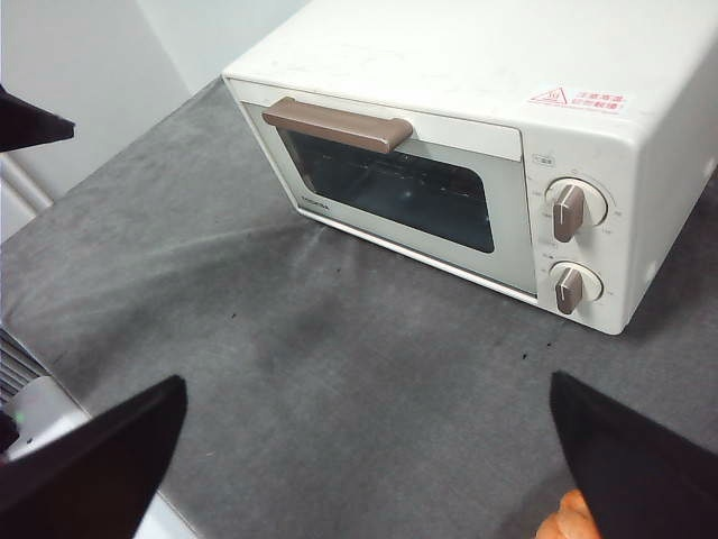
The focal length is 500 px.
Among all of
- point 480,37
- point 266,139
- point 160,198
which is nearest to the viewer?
point 480,37

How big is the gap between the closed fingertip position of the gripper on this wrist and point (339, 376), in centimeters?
33.3

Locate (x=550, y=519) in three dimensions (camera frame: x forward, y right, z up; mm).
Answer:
(303, 109, -150)

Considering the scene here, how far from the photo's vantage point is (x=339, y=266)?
53.9 cm

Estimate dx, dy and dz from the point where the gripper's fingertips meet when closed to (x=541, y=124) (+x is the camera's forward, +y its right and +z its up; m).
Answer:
(0.154, 0.094, 0.108)

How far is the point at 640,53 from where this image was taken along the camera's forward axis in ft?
0.954

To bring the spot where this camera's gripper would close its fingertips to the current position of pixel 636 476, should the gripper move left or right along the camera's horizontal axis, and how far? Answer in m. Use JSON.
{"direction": "right", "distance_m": 0.046}

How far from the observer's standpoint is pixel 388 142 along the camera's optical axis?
33.6 cm

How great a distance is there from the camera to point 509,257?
1.270ft

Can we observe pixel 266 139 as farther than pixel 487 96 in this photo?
Yes

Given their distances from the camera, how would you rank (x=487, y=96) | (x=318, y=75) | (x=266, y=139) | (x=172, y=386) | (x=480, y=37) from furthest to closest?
1. (x=266, y=139)
2. (x=318, y=75)
3. (x=480, y=37)
4. (x=487, y=96)
5. (x=172, y=386)

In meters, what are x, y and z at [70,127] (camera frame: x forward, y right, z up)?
(0.307, -0.180, 0.085)

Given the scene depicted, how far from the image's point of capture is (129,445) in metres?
0.098

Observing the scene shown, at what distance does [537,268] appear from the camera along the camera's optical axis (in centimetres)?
36.9

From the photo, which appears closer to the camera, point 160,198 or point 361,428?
point 361,428

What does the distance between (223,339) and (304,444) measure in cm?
15.7

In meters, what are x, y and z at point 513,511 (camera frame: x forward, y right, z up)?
(0.341, 0.097, -0.163)

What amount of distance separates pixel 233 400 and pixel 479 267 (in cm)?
25.2

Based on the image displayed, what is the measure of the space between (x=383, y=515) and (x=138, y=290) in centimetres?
40.8

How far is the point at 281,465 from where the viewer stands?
41.1 centimetres

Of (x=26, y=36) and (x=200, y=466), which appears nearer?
(x=200, y=466)

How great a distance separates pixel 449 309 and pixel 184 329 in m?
0.285

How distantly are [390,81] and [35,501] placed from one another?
13.04 inches

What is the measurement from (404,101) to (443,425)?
24.2 centimetres

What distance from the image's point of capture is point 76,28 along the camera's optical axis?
134.6cm

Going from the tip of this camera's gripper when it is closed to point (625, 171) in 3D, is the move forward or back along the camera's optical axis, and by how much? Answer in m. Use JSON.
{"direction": "forward", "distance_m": 0.140}

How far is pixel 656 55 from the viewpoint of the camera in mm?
285
